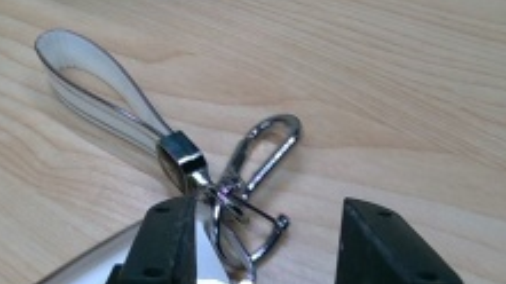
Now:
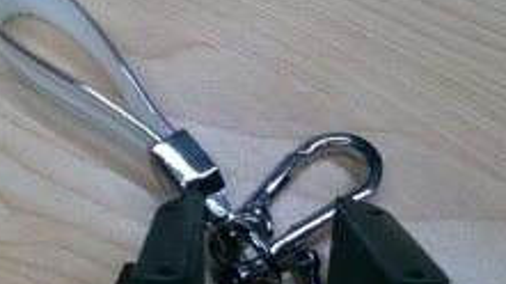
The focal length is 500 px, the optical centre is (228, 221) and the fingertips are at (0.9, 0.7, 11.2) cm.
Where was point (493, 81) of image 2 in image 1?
[381, 69]
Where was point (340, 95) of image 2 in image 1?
[278, 79]
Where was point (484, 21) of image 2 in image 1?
[376, 35]
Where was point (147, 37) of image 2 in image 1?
[150, 50]
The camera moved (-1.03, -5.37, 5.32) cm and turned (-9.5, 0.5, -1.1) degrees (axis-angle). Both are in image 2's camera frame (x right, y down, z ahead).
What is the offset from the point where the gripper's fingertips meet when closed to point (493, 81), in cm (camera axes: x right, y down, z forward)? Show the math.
In image 1: (381, 69)
Lens distortion: small
Corrected for the turn = (381, 69) rotated by (9.5, -0.5, 1.1) degrees = (390, -23)
Shift in y = -23 − 81 = -104 px
Pixels from centre = -23 − 221 = -244 px
Depth = (focal length × move down − pixels from centre × move ahead) / shift = (500 × (-5.37) − (-244) × 5.32) / (-104) = (-2685 − (-1298.08)) / (-104) = -1386.92 / (-104) = 13.3 cm
Right of the camera = (x − centre x) × depth / focal length = (493 − 228) × 13.3 / 500 = 7.0 cm
Down from the camera = (y − centre y) × depth / focal length = (81 − 221) × 13.3 / 500 = -3.7 cm
From the fingertips = (right, down, depth) − fingertips = (7.0, -3.7, 13.3) − (0.9, 0.7, 11.2) = (6.1, -4.4, 2.1) cm
Between the fingers? no
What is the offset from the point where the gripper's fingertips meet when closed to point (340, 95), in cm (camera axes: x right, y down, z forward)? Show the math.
In image 1: (278, 79)
Lens distortion: small
Corrected for the turn = (278, 79) rotated by (9.5, -0.5, 1.1) degrees = (280, -15)
Shift in y = -15 − 95 = -110 px
Pixels from centre = -15 − 221 = -236 px
Depth = (focal length × move down − pixels from centre × move ahead) / shift = (500 × (-5.37) − (-236) × 5.32) / (-110) = (-2685 − (-1255.52)) / (-110) = -1429.48 / (-110) = 13.0 cm
Right of the camera = (x − centre x) × depth / focal length = (340 − 228) × 13.0 / 500 = 2.9 cm
Down from the camera = (y − centre y) × depth / focal length = (95 − 221) × 13.0 / 500 = -3.3 cm
From the fingertips = (right, down, depth) − fingertips = (2.9, -3.3, 13.0) − (0.9, 0.7, 11.2) = (2.0, -4.0, 1.8) cm
Between the fingers? no
